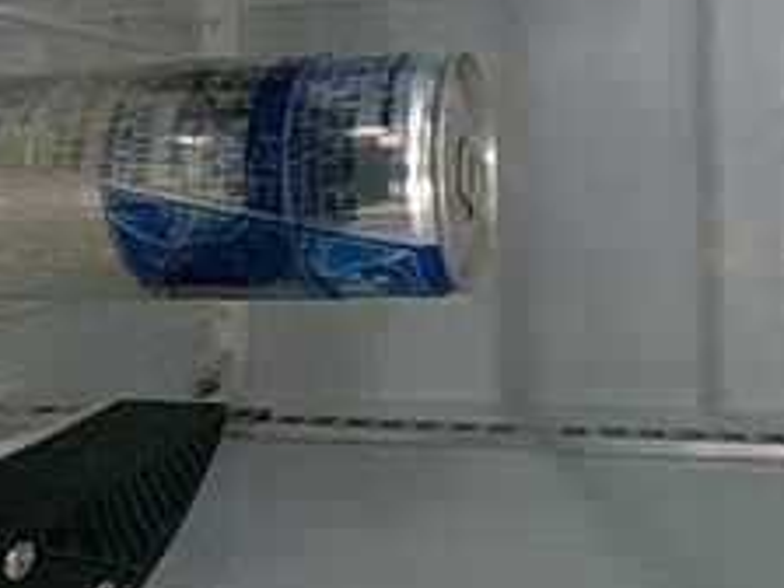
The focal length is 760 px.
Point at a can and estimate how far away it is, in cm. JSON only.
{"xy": [281, 180], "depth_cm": 14.1}
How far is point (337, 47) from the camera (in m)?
0.321
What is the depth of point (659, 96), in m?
0.302
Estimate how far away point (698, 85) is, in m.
0.300
